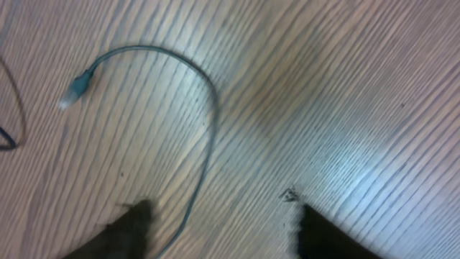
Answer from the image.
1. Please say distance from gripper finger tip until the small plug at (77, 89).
Approximately 20.8 cm.
